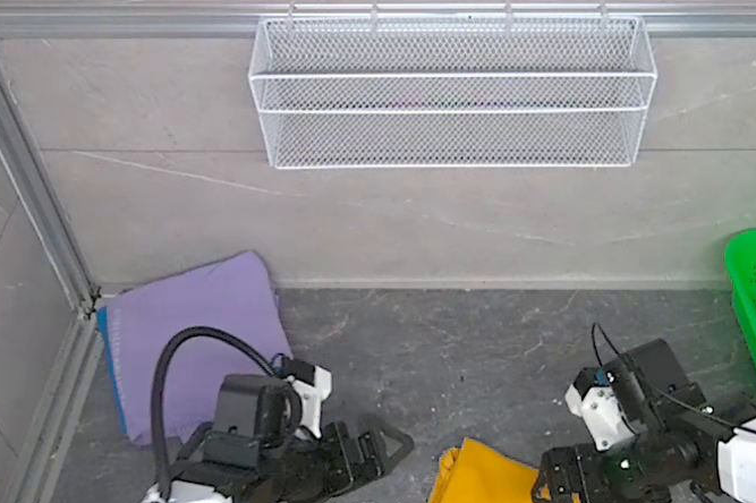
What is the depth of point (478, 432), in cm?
106.9
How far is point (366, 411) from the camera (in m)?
1.097
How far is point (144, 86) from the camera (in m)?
1.015
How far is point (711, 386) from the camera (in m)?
1.122
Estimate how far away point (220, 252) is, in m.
1.209
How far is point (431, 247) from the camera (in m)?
1.216
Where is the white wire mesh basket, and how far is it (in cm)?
(313, 109), 89.8 cm
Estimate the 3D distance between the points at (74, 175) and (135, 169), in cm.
9.0
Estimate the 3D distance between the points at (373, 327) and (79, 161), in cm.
44.9
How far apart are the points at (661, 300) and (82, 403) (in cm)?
82.9
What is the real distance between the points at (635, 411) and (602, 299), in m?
0.498
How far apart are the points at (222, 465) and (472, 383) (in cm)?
46.6
